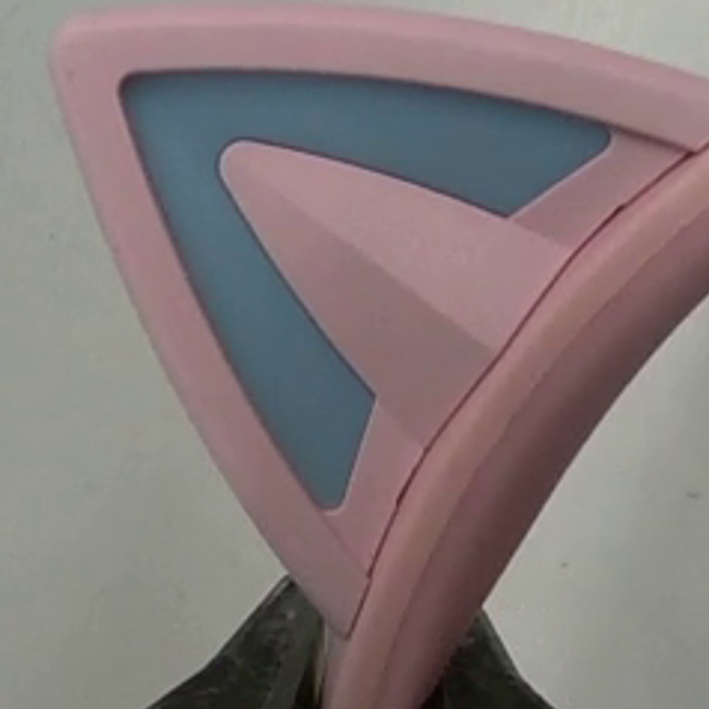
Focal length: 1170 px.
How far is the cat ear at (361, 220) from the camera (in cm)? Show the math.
True size ≈ 4.1 cm
Edge pixels: (97, 16), (509, 335)
Apparent size = √((509 − 97)² + (335 − 16)²) = 521 px
Depth = focal length × true size / apparent size = 1170 × 4.1 / 521 = 9.2 cm
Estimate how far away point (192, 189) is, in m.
0.095
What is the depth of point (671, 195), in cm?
9.5
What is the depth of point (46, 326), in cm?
36.1
